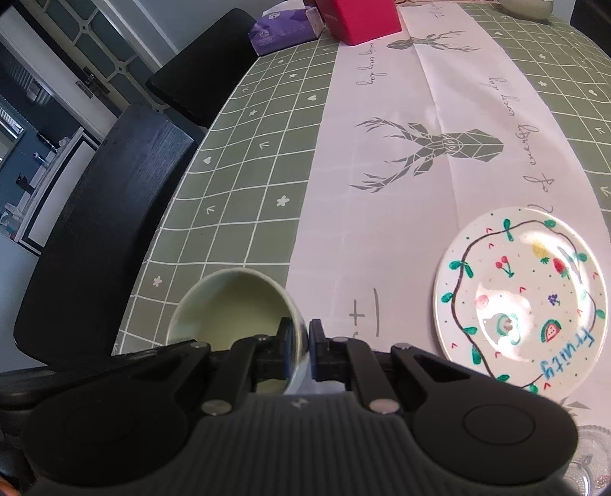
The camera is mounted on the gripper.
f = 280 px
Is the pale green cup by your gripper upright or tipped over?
The cup is tilted on its side, with its opening facing you.
Estimate the camera's range to pixel (172,240). Use a full sentence.
The range from the camera to pixel (172,240) is 33 centimetres.
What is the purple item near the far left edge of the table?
A pack of tissues
closer one? pixel (459,302) / pixel (351,189)
Use a full sentence.
Pixel (459,302) and pixel (351,189) differ in depth, and the closer of them is pixel (459,302).
Guess how far the fruit-painted plate at (523,293) is from the lens. Use a full sentence.
The distance from the camera to the fruit-painted plate at (523,293) is 15 centimetres.
Need depth of pixel (110,66) from the camera. Use a full sentence.
Relative to the camera, pixel (110,66) sits at a depth of 102 centimetres.
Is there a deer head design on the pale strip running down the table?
Yes, there is
